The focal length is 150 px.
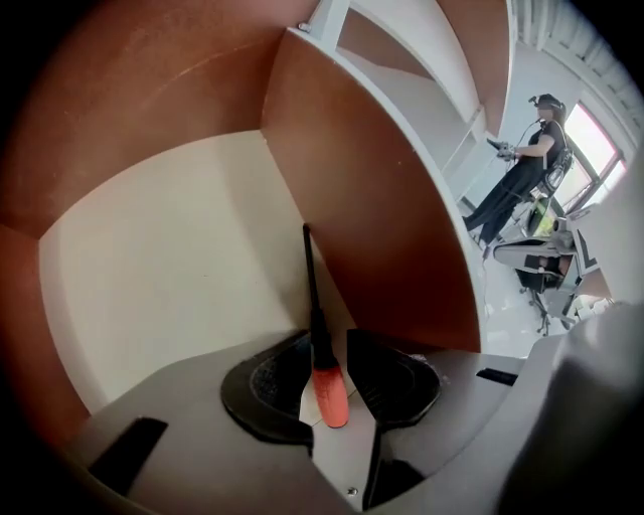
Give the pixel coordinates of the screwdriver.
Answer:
[330,394]

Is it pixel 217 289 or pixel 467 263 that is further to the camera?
pixel 217 289

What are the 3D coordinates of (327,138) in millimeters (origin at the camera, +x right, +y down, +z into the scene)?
(0, -58, 64)

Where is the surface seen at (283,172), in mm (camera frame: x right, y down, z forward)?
(-36, -68, 111)

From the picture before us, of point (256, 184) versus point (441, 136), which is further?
point (441, 136)

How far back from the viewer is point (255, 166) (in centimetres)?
10.7

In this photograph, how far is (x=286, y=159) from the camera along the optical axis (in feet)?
0.330

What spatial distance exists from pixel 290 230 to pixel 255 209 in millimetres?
31

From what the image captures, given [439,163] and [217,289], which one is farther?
[439,163]

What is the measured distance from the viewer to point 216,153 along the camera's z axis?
94 millimetres

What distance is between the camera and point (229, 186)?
96 mm

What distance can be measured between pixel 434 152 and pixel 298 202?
0.538m

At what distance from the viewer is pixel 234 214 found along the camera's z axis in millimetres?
95

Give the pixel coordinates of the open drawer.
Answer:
(170,250)

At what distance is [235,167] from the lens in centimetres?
10.0

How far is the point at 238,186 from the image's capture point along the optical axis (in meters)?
0.099

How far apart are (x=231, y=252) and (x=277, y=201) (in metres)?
0.051

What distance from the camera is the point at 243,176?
10.1cm

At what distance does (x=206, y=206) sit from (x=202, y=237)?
0.023 meters
